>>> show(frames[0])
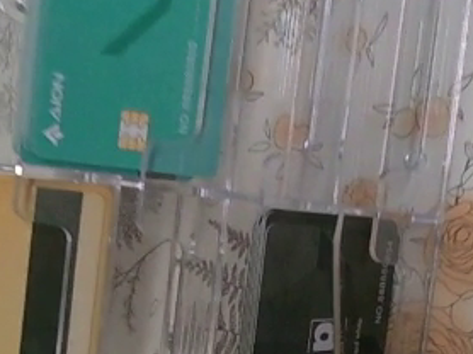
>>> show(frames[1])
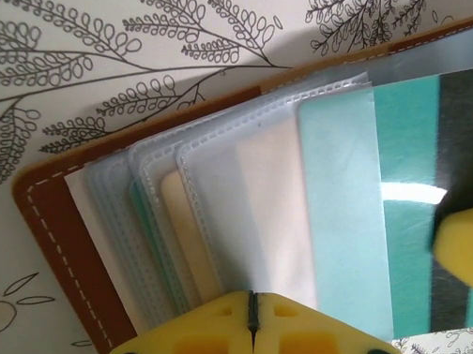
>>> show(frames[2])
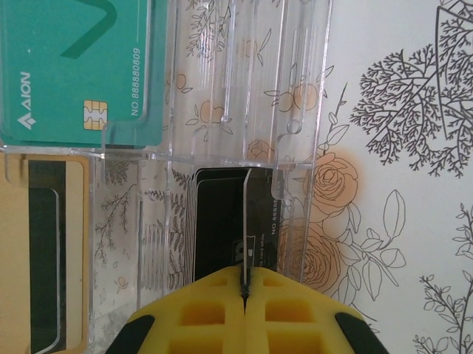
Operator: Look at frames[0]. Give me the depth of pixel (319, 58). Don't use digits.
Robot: twenty-four centimetres
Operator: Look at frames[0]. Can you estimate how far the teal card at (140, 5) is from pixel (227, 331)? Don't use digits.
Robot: thirteen centimetres
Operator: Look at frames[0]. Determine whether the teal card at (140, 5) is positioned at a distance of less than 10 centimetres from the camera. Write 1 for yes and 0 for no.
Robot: 0
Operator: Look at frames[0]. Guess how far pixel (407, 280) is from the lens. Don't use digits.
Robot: twenty-one centimetres
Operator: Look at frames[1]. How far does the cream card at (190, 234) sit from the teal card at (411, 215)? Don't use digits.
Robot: six centimetres
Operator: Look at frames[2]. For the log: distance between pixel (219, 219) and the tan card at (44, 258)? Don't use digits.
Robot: eight centimetres
